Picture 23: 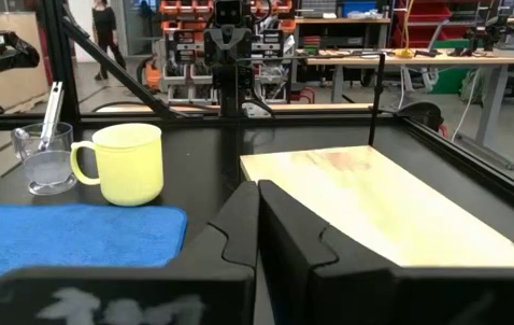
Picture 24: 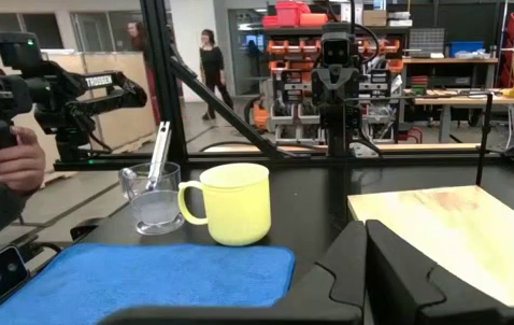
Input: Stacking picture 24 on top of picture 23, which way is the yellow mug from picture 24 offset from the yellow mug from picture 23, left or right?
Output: right
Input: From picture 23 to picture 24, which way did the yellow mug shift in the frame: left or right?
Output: right
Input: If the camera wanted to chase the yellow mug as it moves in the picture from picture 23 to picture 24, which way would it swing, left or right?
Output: right
